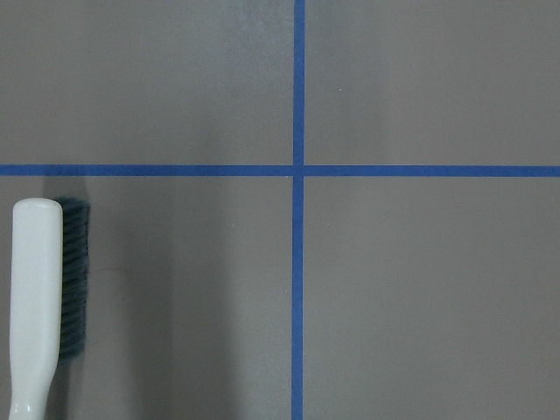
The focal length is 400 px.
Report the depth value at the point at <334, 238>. about 36.6 centimetres
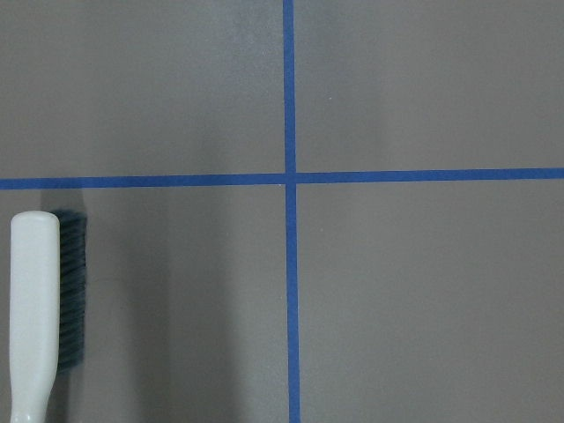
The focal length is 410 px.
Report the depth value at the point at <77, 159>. about 37.4 centimetres
